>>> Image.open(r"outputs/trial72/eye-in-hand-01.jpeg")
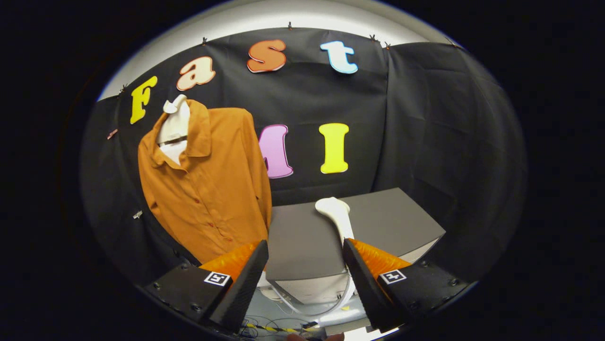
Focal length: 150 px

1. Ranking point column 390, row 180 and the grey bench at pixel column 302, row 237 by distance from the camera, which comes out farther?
Point column 390, row 180 is further away.
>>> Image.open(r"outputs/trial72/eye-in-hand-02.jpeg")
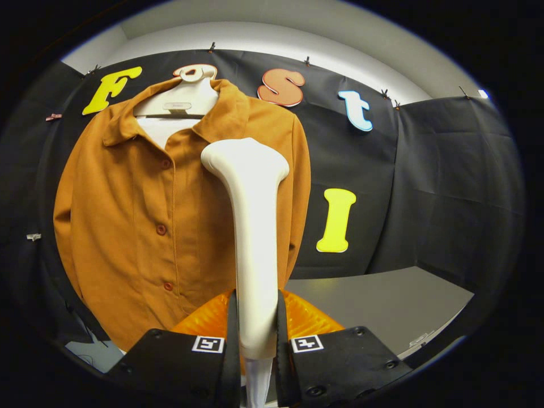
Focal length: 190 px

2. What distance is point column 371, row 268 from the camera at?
Estimated at 87.5 centimetres.
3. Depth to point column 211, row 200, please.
I'd estimate 22.3 centimetres.
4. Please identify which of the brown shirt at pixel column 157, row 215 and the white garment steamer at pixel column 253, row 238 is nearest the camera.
The white garment steamer is nearer the lens.
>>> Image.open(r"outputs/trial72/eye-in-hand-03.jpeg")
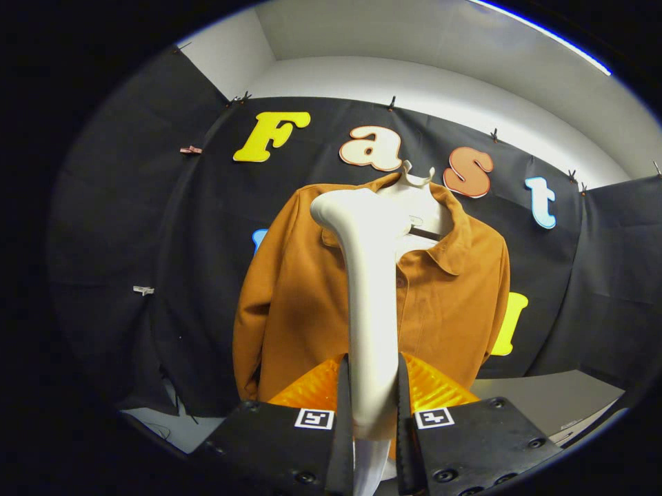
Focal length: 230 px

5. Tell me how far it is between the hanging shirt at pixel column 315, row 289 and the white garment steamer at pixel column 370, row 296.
Just about 20.4 centimetres.
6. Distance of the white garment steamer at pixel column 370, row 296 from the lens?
It's 12.1 centimetres away.
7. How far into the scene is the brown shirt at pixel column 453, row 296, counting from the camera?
Maybe 29.2 centimetres.
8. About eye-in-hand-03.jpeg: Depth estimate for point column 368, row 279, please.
Estimated at 12.5 centimetres.
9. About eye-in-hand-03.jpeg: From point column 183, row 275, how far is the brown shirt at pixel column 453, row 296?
About 90.0 centimetres.
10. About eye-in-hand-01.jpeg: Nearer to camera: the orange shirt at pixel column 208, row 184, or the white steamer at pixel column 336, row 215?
The nearer one is the orange shirt.
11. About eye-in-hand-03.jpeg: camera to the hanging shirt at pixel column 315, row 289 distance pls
About 31.6 centimetres from the camera.
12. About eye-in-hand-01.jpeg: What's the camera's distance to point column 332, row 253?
33.6 centimetres from the camera.
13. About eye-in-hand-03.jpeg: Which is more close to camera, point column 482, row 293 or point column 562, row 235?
Point column 482, row 293 is nearer the lens.
